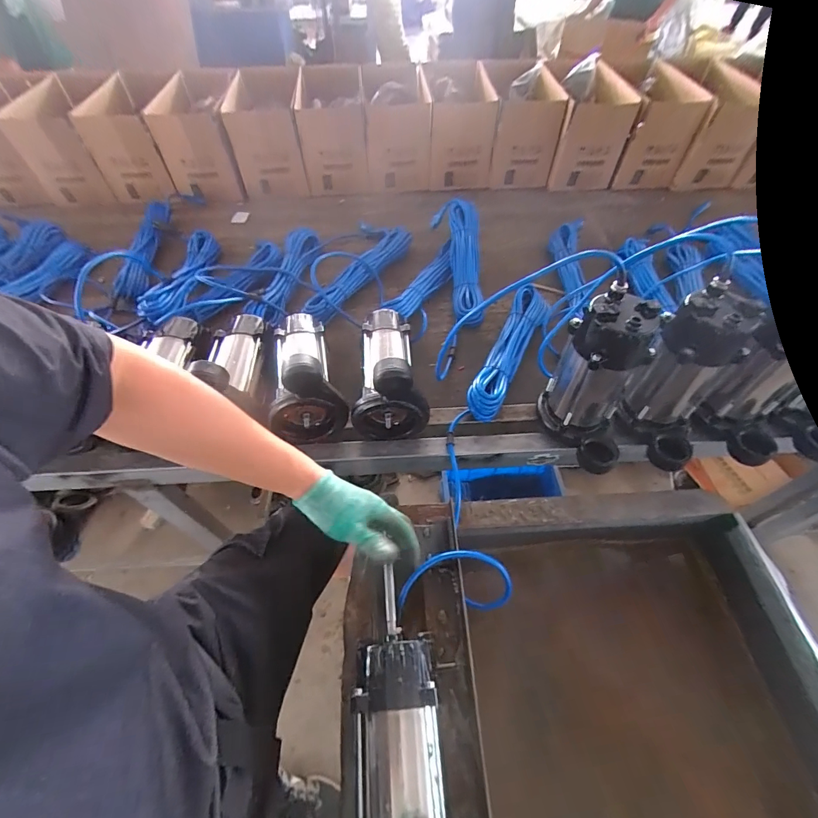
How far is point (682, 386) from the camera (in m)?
0.505
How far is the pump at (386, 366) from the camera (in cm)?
67.1
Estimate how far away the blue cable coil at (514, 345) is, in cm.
75.4
